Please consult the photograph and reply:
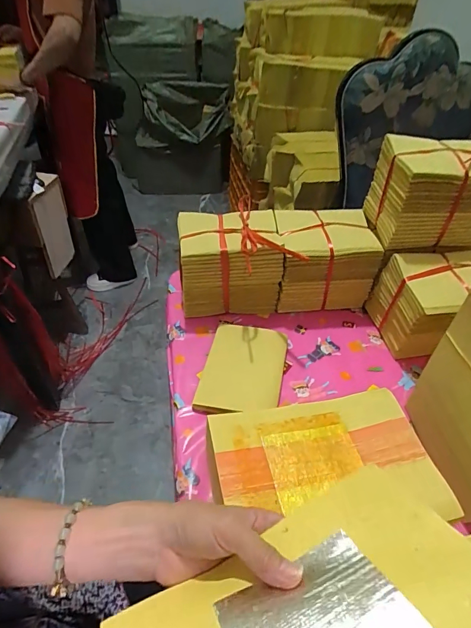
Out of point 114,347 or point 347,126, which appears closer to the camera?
point 347,126

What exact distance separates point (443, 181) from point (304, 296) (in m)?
0.265

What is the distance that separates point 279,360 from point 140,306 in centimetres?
122.8

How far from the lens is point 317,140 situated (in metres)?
1.451

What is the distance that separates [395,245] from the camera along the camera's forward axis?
0.607m

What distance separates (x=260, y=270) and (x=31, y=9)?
1641mm

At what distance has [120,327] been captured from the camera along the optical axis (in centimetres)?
163.8

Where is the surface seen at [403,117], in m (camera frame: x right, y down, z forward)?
(0.489, -0.570, 1.123)

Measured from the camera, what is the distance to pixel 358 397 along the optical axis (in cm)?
48.4

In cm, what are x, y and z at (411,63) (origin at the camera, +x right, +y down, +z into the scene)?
(47.2, -67.3, 103.6)

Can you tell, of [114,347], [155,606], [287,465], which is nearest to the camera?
[155,606]

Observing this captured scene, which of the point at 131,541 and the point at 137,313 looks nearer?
the point at 131,541

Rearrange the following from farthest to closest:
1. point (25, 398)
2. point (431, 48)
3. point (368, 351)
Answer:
1. point (25, 398)
2. point (431, 48)
3. point (368, 351)

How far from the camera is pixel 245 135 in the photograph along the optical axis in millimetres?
1877

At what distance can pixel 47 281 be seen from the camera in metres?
1.865

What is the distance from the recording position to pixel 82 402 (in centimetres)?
138.8

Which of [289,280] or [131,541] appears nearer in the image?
[131,541]

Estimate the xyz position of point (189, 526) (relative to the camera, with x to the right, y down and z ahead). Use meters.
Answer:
(-0.033, 0.152, 0.277)

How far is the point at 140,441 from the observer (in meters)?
1.315

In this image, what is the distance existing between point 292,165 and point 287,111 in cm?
29.8

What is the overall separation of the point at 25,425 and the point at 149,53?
2.196 m

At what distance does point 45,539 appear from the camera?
29.5cm

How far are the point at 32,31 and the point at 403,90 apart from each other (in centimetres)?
141.4
